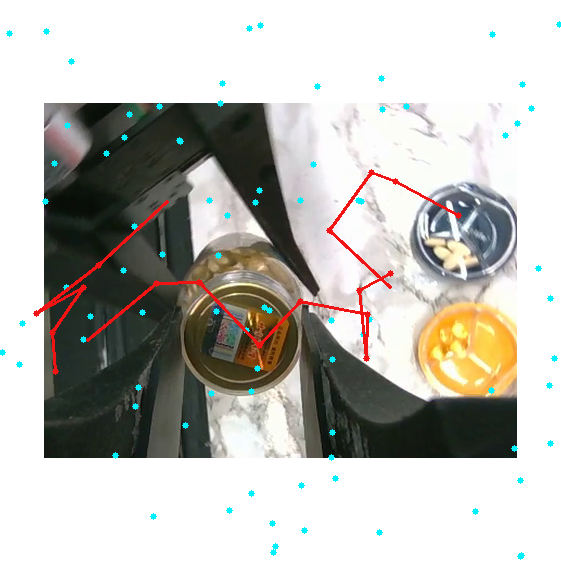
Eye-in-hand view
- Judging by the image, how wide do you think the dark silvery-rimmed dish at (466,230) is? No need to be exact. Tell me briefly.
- My estimate is 76 mm.
